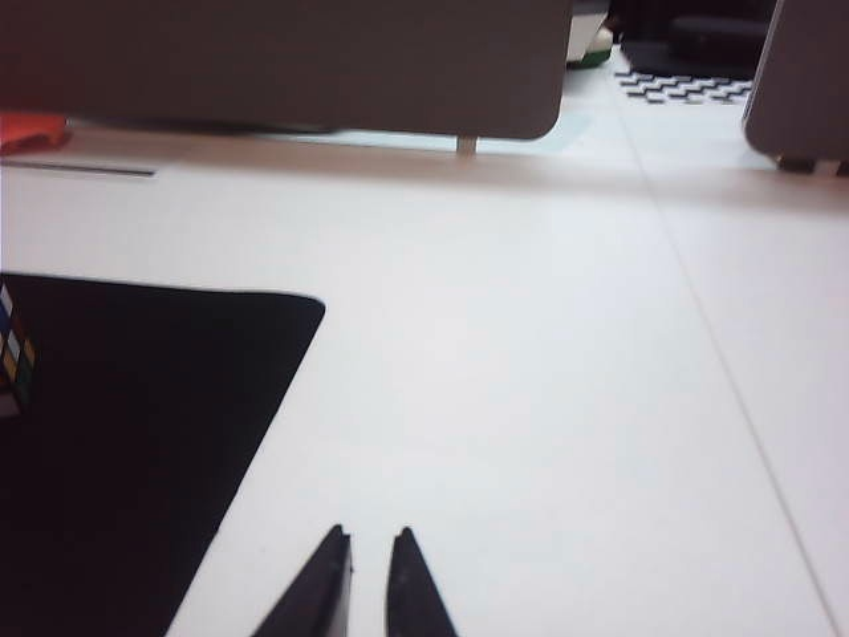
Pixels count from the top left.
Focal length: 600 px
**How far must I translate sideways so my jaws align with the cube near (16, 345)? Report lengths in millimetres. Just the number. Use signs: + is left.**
+230

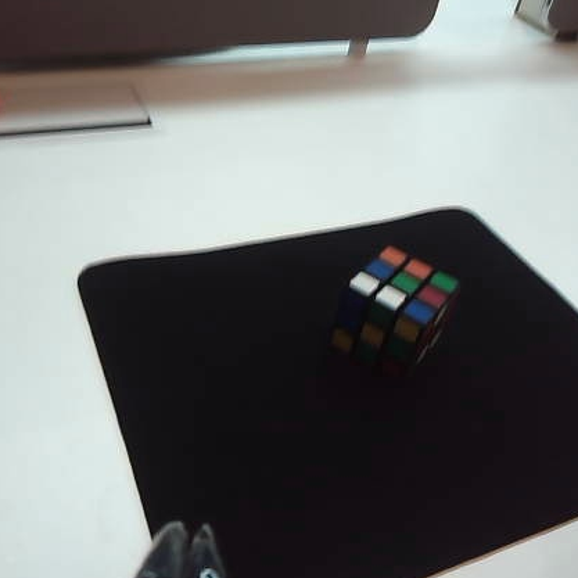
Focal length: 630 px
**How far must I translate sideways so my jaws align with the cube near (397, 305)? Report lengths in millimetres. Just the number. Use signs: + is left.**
-99

